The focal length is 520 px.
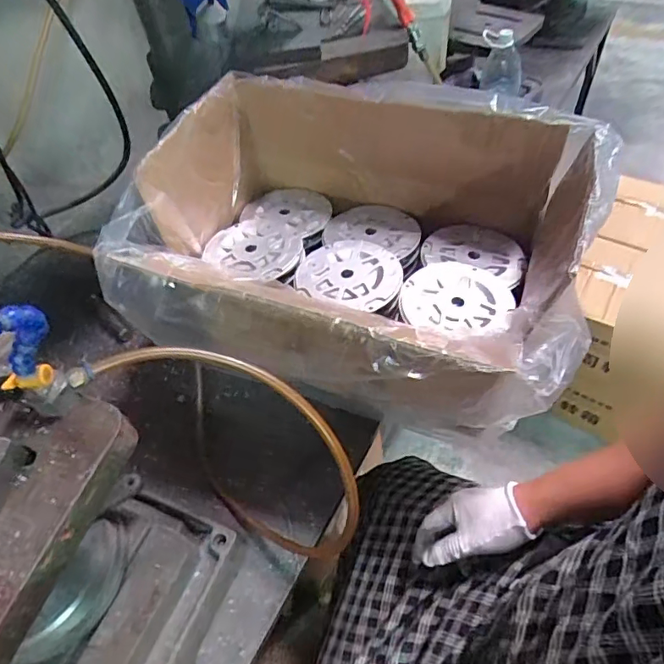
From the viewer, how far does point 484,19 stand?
4.544 feet

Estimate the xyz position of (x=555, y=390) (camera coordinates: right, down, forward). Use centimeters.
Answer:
(20.0, 5.2, 46.6)

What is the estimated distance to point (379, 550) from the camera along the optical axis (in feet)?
2.18

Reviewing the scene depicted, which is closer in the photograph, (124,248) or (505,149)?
(124,248)

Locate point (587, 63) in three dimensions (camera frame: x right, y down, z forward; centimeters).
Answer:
(80.0, -84.0, 163.0)

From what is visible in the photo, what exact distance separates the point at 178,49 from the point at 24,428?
67.8cm

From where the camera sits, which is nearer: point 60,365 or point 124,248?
point 124,248

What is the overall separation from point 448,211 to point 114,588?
2.078 ft

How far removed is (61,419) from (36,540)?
95 millimetres

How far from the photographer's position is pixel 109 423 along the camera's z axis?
416 mm

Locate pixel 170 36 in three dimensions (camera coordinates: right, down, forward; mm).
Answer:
(-255, -466, 822)

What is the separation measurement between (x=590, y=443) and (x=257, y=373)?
1.12 m

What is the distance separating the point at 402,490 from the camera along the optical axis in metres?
0.70

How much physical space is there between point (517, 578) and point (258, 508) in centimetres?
32.8

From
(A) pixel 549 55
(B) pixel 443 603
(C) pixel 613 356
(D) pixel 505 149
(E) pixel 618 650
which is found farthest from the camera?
(A) pixel 549 55

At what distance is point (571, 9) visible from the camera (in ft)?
5.04

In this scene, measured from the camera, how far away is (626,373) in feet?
3.82

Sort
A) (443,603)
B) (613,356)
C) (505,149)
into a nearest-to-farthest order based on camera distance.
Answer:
(443,603)
(505,149)
(613,356)

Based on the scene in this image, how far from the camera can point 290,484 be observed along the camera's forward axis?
725 mm

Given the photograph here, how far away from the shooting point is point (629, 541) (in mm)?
300

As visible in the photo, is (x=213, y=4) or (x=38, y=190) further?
(x=38, y=190)

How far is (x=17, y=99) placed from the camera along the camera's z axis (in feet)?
3.44

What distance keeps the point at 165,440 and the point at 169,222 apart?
1.069 ft
